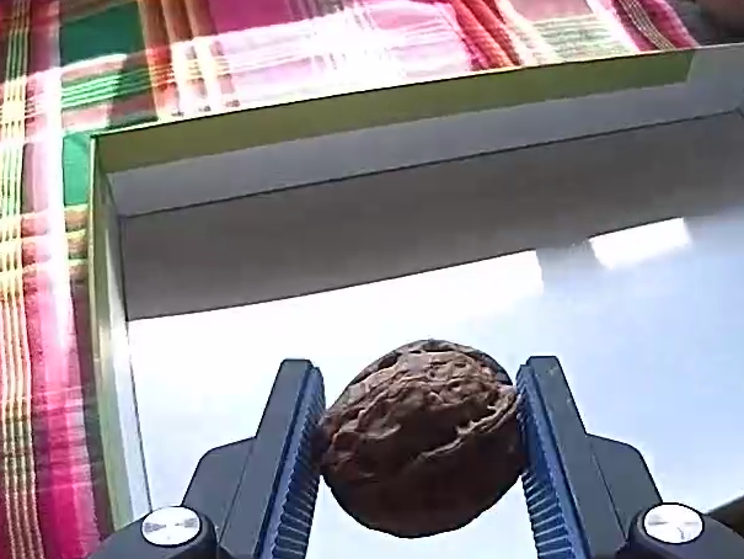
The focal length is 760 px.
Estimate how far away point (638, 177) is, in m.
0.256
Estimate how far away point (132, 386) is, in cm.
18.1
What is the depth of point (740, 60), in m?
0.266
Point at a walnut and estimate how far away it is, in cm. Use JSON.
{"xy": [421, 441], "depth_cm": 10.2}
